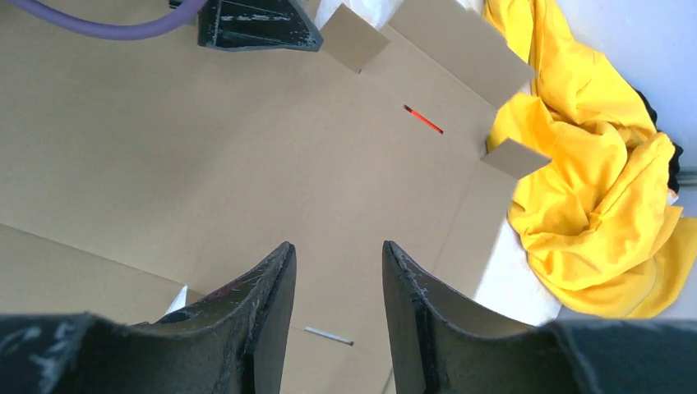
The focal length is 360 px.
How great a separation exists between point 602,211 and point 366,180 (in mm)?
357

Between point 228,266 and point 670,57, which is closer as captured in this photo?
point 228,266

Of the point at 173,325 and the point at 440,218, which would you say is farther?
the point at 440,218

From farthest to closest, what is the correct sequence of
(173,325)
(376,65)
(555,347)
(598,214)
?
(598,214)
(376,65)
(173,325)
(555,347)

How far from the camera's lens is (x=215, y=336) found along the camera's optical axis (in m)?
0.058

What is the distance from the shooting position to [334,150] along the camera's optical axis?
364 mm

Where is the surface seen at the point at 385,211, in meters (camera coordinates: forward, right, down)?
(0.396, 0.041, 0.013)

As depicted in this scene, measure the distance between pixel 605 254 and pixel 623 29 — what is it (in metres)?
0.320

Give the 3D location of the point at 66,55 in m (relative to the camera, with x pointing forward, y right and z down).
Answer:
(0.255, -0.205, -0.105)

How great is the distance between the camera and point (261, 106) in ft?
1.068

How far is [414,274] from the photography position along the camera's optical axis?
10.6 centimetres

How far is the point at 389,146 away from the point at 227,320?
0.344 meters

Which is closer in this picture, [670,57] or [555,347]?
[555,347]

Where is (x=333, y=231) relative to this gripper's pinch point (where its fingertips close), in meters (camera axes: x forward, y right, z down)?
(0.215, -0.012, 0.012)

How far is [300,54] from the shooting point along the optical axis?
34.4 centimetres

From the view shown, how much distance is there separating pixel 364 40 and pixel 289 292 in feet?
0.910

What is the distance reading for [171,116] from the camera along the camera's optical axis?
28.9cm

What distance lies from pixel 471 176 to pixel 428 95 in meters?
0.119

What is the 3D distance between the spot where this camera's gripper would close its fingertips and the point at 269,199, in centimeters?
19.5

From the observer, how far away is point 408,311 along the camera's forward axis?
3.70 inches

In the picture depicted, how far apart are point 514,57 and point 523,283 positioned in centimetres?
31.8

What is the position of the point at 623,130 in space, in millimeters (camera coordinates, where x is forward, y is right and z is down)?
(507, 396, -100)

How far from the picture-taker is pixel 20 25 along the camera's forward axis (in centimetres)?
24.3

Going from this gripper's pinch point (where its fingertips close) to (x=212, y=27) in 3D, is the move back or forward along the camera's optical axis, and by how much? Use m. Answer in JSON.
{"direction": "forward", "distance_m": 0.066}

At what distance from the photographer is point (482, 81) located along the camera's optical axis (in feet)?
1.421

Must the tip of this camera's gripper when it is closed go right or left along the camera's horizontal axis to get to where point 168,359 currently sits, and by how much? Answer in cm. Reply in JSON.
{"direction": "left", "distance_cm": 2.0}

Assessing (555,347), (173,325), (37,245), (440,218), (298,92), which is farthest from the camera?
(440,218)
